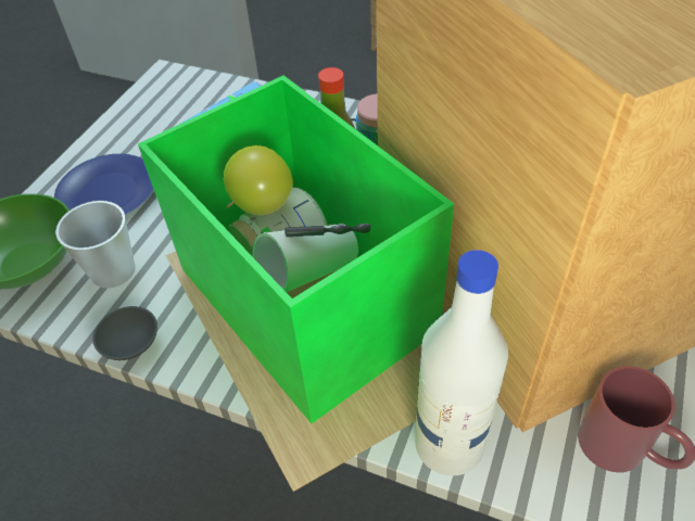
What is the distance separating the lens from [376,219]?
802mm

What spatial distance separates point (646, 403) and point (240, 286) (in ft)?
1.449

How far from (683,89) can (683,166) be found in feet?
0.279

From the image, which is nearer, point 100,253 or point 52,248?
point 100,253

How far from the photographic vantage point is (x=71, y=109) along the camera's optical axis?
2314 mm

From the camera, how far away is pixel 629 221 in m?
0.507

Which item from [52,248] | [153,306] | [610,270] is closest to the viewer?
[610,270]

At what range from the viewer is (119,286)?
2.948ft

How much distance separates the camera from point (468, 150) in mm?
609

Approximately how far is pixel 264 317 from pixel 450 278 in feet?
0.721

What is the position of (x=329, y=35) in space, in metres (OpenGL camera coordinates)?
(-0.069, 0.867, -2.557)

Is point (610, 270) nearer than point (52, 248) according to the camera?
Yes

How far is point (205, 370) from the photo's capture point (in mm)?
805

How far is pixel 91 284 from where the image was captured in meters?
0.902

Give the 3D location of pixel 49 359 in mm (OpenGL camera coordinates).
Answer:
(-732, -244, -1631)

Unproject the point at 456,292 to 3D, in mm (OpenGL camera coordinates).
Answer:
(86, -25, -525)

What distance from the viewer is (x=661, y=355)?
0.765 meters

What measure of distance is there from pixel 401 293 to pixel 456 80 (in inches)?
9.06

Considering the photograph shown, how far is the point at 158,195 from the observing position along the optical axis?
2.618ft

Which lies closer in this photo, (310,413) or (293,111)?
(310,413)

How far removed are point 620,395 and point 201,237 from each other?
1.584ft

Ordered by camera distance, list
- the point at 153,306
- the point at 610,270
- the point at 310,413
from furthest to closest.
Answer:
the point at 153,306 > the point at 310,413 > the point at 610,270

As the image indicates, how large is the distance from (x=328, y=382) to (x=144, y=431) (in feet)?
3.033
